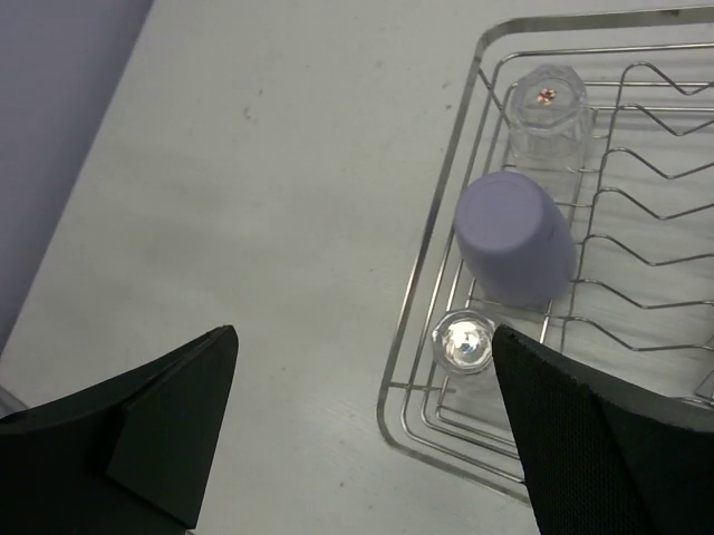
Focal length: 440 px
tcp to the lavender cup along the approach axis, how far
Use centimeters. Digits only. Answer: 8.9
Say whether the rack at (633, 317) is less than 40 centimeters from the pincer tips. Answer: Yep.
State the lateral offset of the lavender cup with respect to the gripper tips. Use centimeters. Answer: right 8.7
